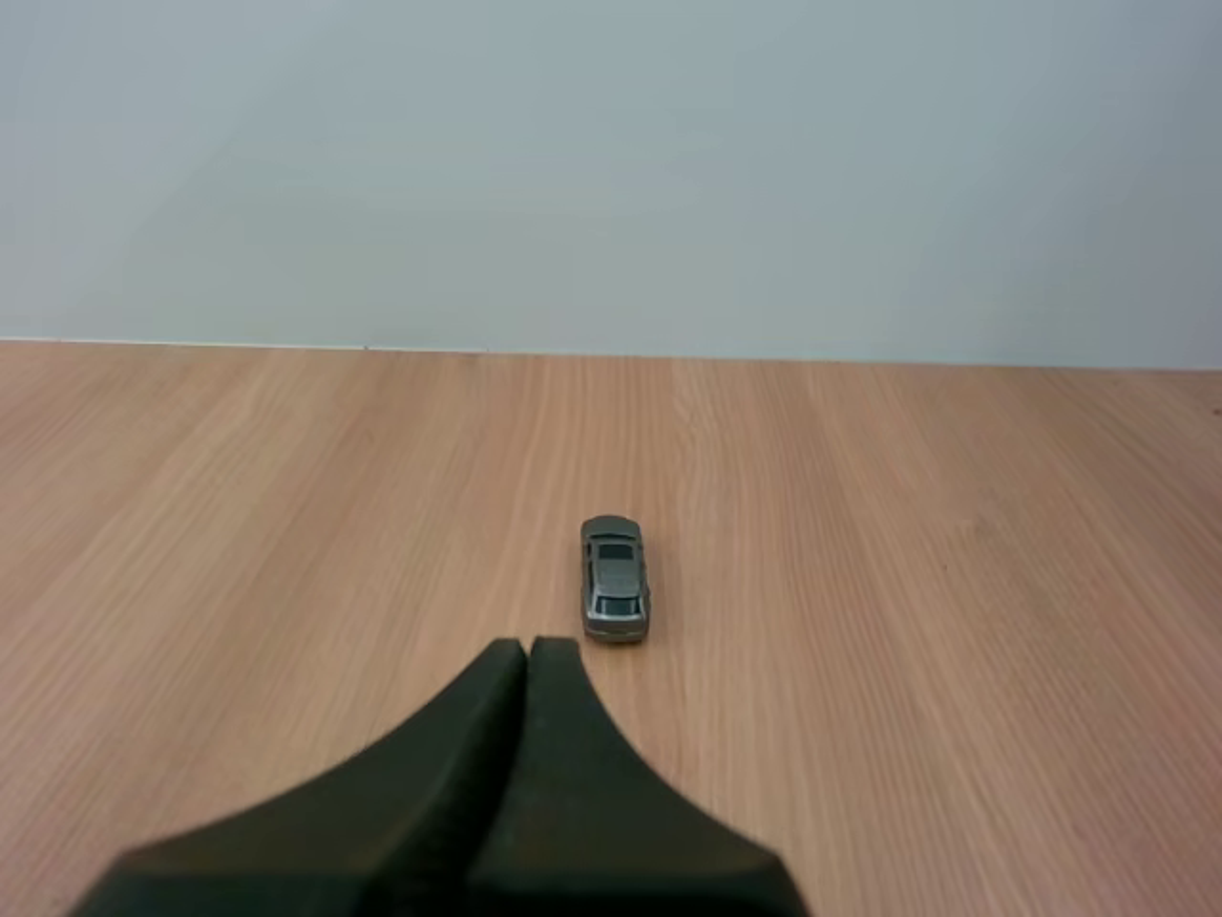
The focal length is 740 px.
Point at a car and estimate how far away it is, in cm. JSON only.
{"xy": [613, 549], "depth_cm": 29.8}
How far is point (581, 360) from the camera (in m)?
0.479
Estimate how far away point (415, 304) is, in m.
0.471
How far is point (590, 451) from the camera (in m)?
0.395
